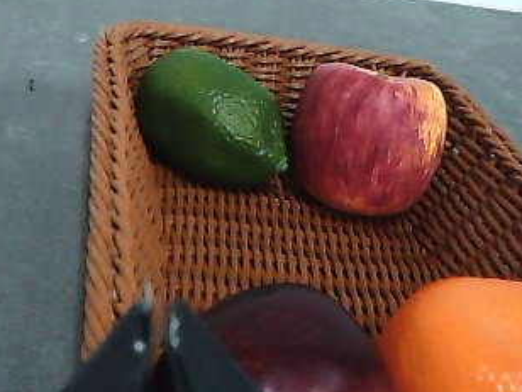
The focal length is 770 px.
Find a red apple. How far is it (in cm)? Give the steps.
Position in the image: (368, 131)
Edges: (294, 126), (441, 157)
Size in the image = sqrt((441 - 294)^2 + (157 - 126)^2) = 150 px
Actual size: about 6.8 cm
Depth = focal length * actual size / size in the image = 770 * 6.8 / 150 = 34.9 cm
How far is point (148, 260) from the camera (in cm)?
28.6
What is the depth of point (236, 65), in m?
0.42
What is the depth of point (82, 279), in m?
0.32
